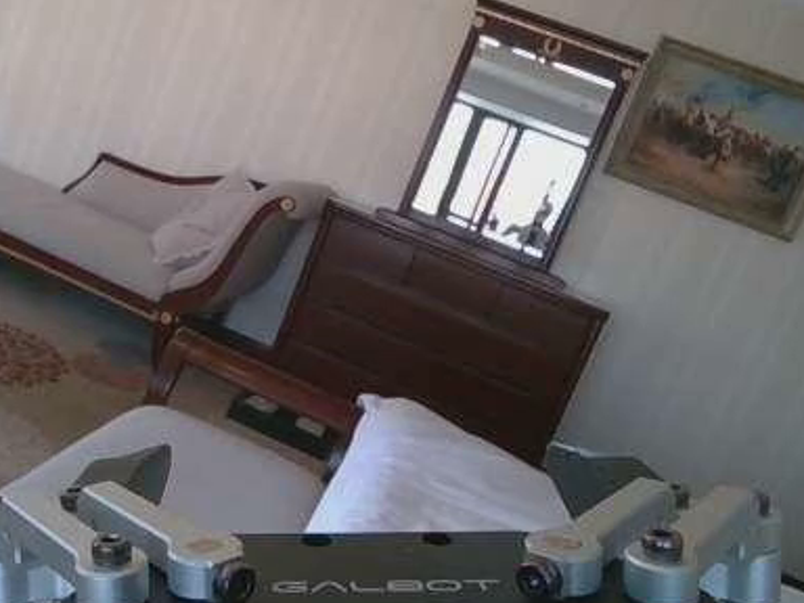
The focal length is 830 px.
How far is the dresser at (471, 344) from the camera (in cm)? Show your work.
Actual size ≈ 113.8 cm
Edges: (301, 279), (575, 384)
Size in the image = √((575 - 301)² + (384 - 279)²) = 293 px
Depth = focal length × actual size / size in the image = 830 × 113.8 / 293 = 322.4 cm
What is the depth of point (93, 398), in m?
2.801
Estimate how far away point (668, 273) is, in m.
3.496
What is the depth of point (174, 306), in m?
3.186
